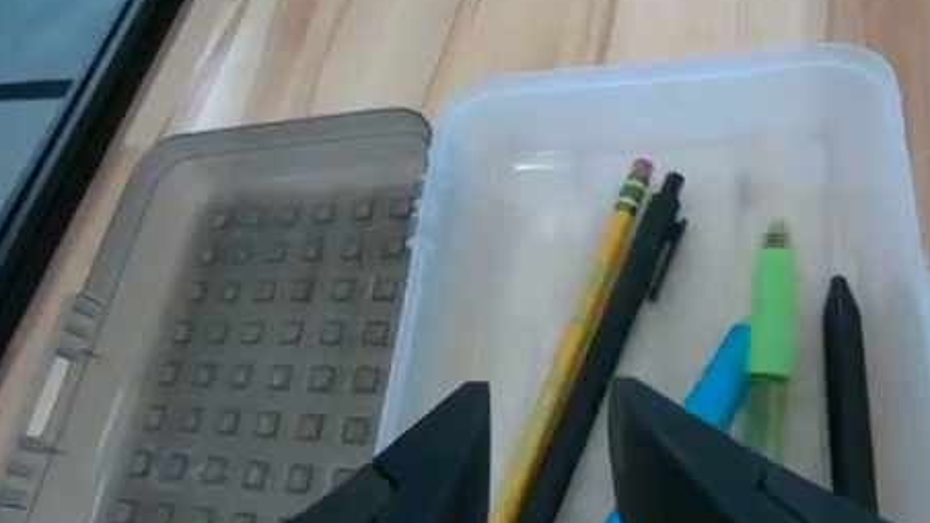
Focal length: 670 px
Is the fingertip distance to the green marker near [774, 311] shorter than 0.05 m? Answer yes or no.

no

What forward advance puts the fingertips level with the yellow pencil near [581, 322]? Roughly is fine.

about 0.09 m

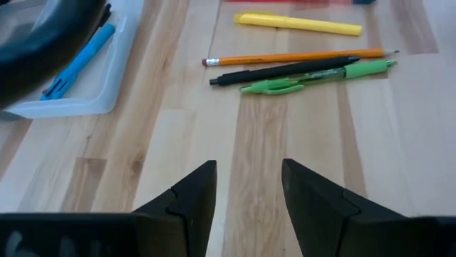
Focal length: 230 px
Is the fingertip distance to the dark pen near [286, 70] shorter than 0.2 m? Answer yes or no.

yes

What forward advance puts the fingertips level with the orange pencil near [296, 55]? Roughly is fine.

about 0.15 m

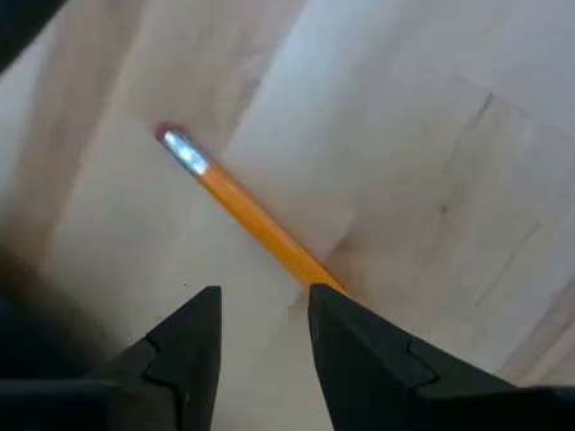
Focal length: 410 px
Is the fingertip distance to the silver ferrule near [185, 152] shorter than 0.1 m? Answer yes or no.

yes

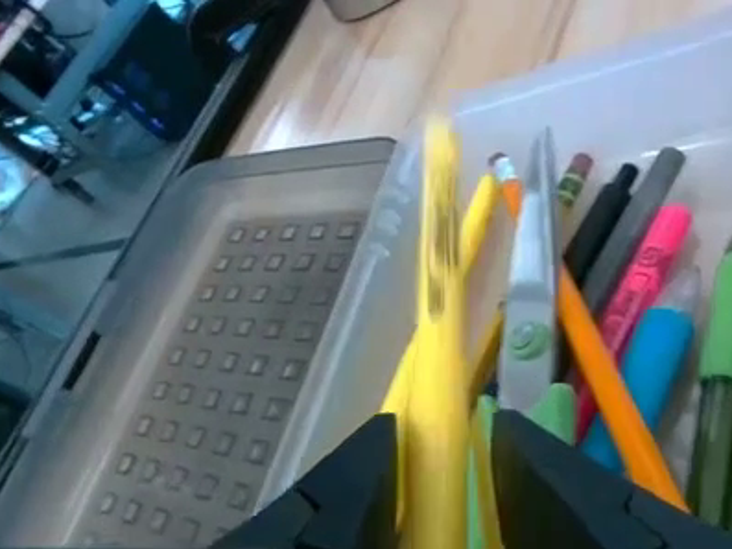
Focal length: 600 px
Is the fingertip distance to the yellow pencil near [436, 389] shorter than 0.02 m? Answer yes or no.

yes

